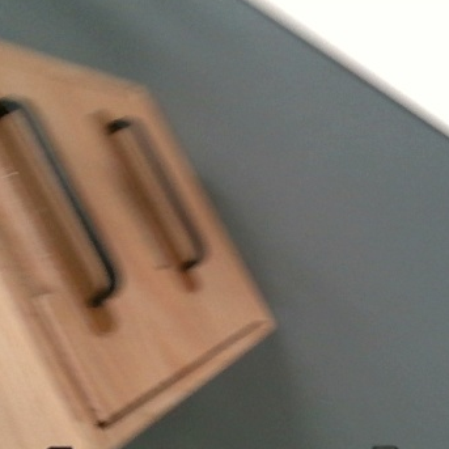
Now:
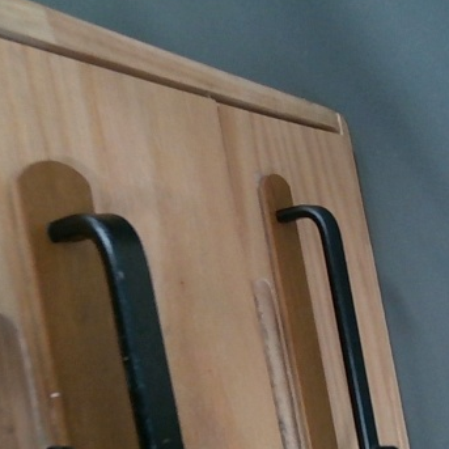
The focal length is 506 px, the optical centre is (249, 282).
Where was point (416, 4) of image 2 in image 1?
[154, 15]
